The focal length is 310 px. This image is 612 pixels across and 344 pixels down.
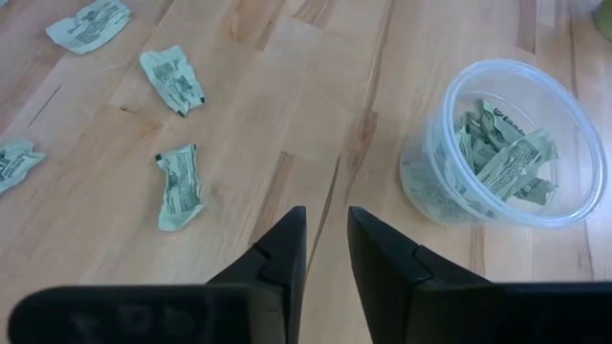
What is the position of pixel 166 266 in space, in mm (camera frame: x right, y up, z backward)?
(-86, -60, -195)

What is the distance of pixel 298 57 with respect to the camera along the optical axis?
10.51 inches

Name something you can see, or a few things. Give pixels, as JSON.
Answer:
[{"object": "cup", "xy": [502, 143]}]

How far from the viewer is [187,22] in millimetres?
257

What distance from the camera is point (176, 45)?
0.810ft

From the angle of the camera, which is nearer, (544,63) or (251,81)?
(251,81)

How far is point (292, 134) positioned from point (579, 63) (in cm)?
33.7

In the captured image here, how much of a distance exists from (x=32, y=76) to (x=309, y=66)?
0.204 m

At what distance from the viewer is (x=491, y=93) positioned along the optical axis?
0.697 feet

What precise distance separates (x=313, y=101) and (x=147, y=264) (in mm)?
168

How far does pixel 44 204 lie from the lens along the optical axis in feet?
0.632

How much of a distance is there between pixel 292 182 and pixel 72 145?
15.1cm

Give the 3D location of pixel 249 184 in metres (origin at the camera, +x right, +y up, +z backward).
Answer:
(-0.039, -0.010, -0.223)

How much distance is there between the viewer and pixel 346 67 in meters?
0.274

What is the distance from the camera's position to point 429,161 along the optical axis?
0.190 meters

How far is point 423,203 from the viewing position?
0.223 meters

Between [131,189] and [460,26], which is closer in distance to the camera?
[131,189]

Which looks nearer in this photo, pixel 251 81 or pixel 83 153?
pixel 83 153
